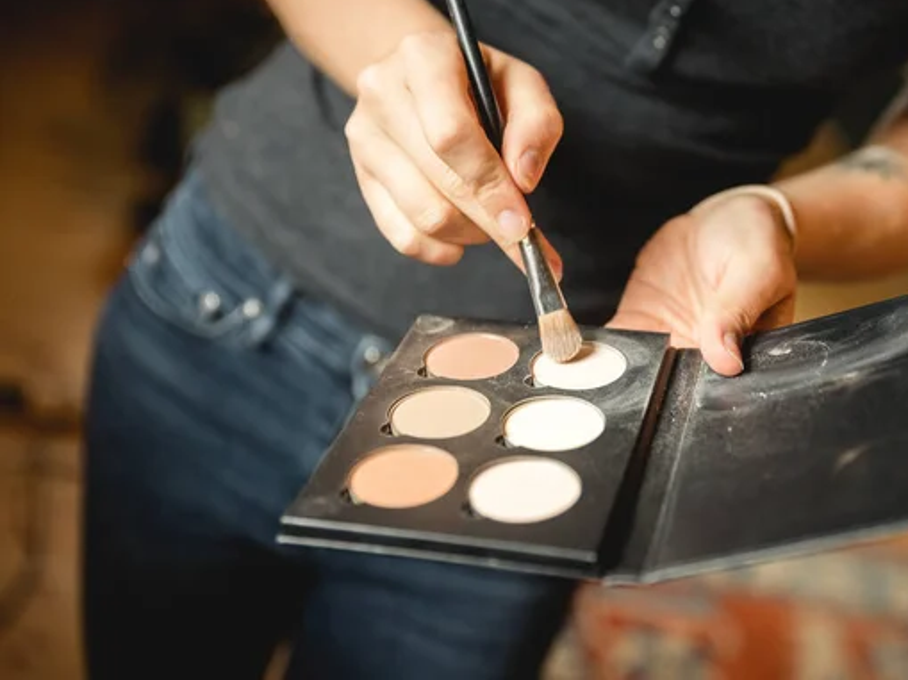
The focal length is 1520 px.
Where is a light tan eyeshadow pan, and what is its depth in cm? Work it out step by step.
Position in the image: (404, 477)
Opposite edges: (350, 484), (457, 468)
Apparent size = √((457 − 350)² + (484 − 468)²) = 108 px
Actual size ≈ 3.6 cm
Distance from the camera = focal length × actual size / apparent size = 1520 × 3.6 / 108 = 50.7 cm
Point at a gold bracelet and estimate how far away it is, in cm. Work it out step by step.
Position in the image: (766, 197)
Opposite edges: (725, 190), (794, 215)
Apparent size = √((794 − 725)² + (215 − 190)²) = 73 px
Actual size ≈ 2.8 cm
Distance from the camera = focal length × actual size / apparent size = 1520 × 2.8 / 73 = 58.3 cm
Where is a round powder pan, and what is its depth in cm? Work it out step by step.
Position in the image: (525, 489)
Opposite edges: (468, 495), (582, 484)
Apparent size = √((582 − 468)² + (495 − 484)²) = 115 px
Actual size ≈ 3.7 cm
Distance from the camera = focal length × actual size / apparent size = 1520 × 3.7 / 115 = 48.9 cm
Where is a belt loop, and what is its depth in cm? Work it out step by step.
Position in the image: (266, 313)
Opposite edges: (247, 343), (288, 281)
Apparent size = √((288 − 247)² + (343 − 281)²) = 74 px
Actual size ≈ 3.1 cm
Distance from the camera = focal length × actual size / apparent size = 1520 × 3.1 / 74 = 63.7 cm
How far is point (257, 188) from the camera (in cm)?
63.8
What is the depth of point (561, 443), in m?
0.51
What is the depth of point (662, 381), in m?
0.53
